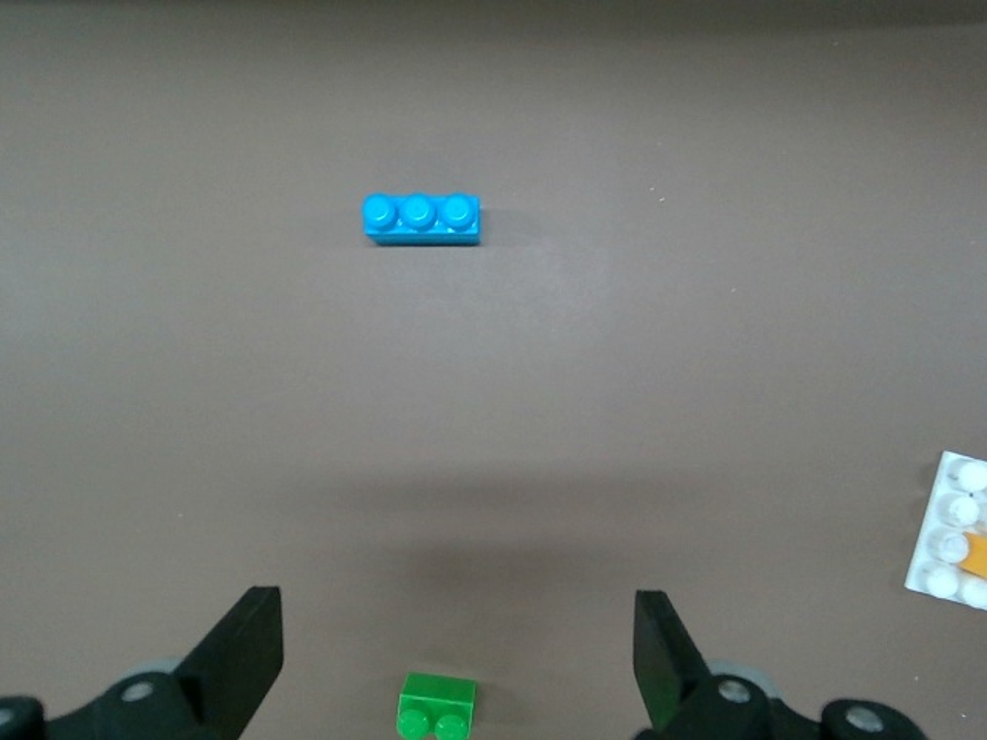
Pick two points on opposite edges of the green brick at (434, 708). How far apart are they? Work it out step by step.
Actual size ≈ 6.2 cm
Edge pixels: (398, 704), (472, 713)
Apparent size = √((472 − 398)² + (713 − 704)²) = 75 px
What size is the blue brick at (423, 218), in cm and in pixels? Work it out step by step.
Actual size ≈ 9.3 cm
Edge pixels: (364, 218), (480, 218)
Apparent size = 480 − 364 = 116 px
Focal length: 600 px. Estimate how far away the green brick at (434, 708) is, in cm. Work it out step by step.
Depth = focal length × actual size / apparent size = 600 × 6.2 / 75 = 49.6 cm
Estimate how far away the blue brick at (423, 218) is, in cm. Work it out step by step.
Depth = focal length × actual size / apparent size = 600 × 9.3 / 116 = 48.1 cm
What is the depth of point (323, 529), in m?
0.537
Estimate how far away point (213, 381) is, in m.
0.534
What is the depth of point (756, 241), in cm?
52.3
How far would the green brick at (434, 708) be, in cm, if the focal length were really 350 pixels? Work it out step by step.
Depth = focal length × actual size / apparent size = 350 × 6.2 / 75 = 28.9 cm
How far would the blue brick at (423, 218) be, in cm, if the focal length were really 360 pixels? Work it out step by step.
Depth = focal length × actual size / apparent size = 360 × 9.3 / 116 = 28.9 cm
